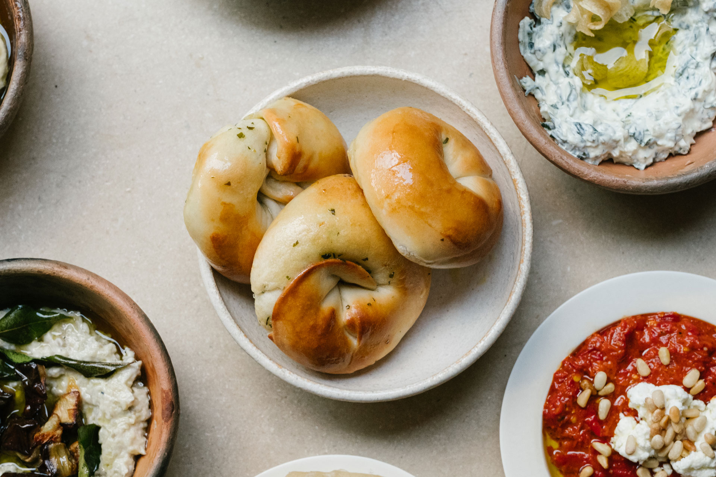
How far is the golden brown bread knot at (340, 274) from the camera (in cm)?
75.6
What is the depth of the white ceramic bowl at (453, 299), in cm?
79.6
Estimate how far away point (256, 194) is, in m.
0.757
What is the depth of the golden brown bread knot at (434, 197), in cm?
74.6
